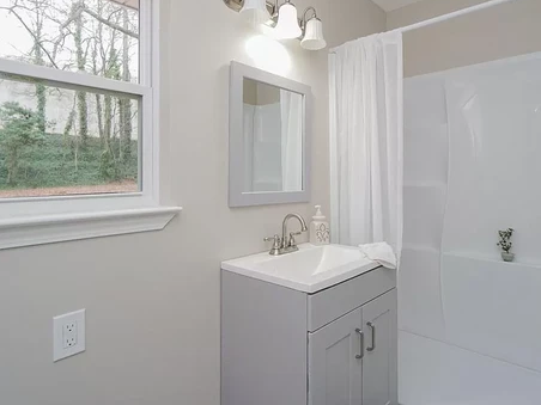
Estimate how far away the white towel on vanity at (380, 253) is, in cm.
166.1
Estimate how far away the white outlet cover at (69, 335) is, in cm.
107.7
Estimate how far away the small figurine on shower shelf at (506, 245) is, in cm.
214.8
